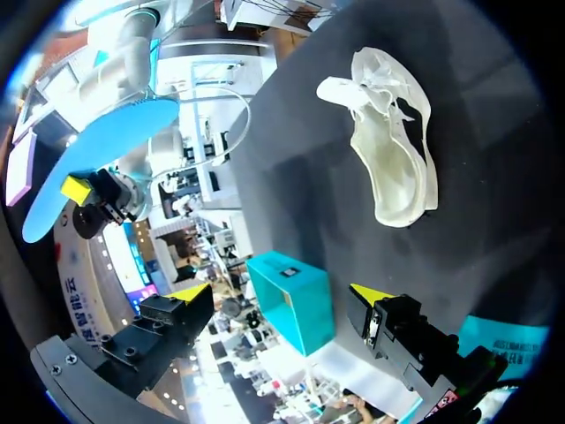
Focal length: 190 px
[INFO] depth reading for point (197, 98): 49 inches
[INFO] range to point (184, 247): 223 inches
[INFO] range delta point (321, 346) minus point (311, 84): 7 inches
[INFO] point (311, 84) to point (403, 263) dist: 18 inches
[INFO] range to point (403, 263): 12 inches
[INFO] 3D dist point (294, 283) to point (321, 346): 12 inches
